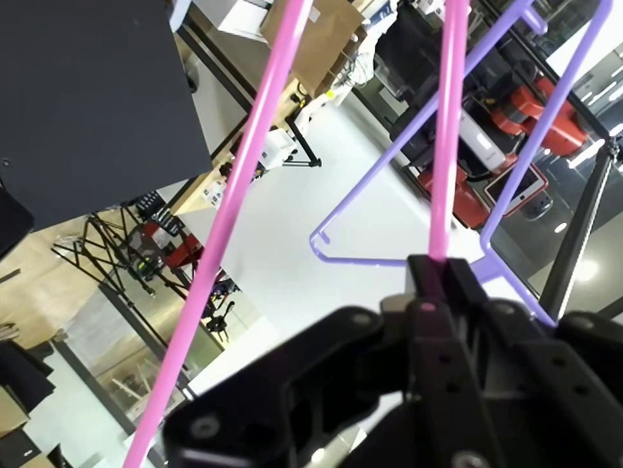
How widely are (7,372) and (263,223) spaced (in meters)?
2.67

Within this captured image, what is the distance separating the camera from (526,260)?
11.823 feet

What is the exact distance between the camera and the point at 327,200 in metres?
2.64

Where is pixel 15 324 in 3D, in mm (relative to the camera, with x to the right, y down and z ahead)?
(-2371, 727, 4074)

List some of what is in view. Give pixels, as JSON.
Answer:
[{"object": "pink hanger", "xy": [449, 130]}]

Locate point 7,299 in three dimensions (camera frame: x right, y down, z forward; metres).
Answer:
(-2.197, 0.480, 3.676)

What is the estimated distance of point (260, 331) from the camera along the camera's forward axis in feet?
11.36

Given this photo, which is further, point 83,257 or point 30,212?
point 83,257

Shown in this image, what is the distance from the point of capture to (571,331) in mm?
113

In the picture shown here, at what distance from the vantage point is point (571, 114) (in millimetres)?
2385

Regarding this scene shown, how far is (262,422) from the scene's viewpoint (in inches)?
3.45

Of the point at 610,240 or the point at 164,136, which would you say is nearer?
the point at 164,136

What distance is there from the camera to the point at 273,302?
9.533 feet

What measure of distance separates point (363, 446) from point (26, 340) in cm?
518.2

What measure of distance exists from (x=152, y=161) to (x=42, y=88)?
23.9 centimetres

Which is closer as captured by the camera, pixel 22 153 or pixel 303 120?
pixel 22 153

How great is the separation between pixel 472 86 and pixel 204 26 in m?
1.36

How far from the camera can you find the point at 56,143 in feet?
2.91
